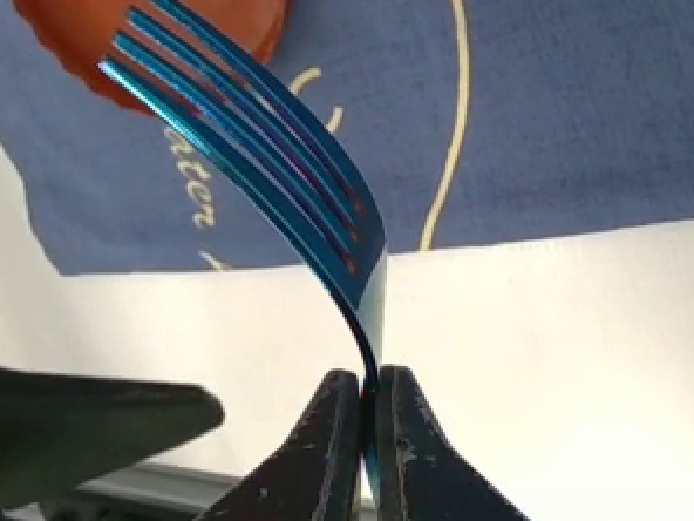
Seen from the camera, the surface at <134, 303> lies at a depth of 548 mm.
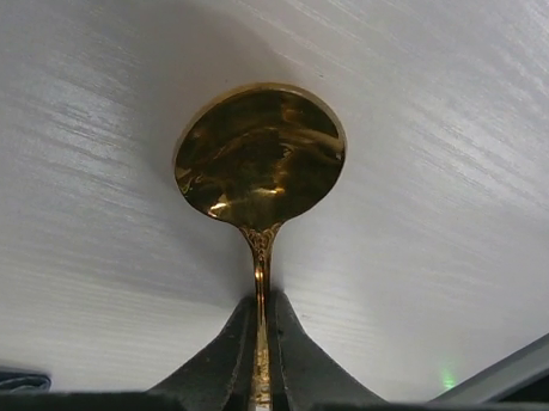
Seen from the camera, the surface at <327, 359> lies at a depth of 92 mm.
